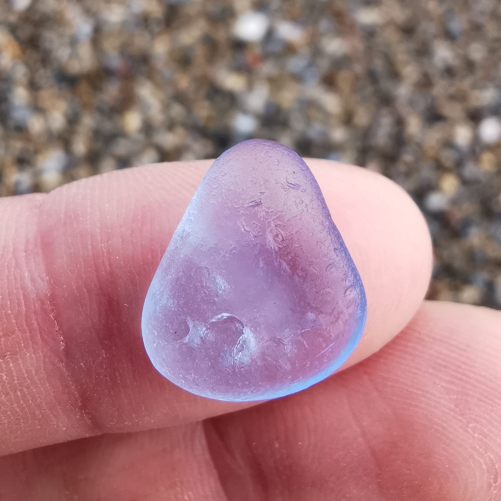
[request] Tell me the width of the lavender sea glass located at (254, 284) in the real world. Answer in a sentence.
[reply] It's about 0.015 m across.
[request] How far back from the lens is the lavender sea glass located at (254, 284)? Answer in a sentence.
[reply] Its depth is about 0.064 m.
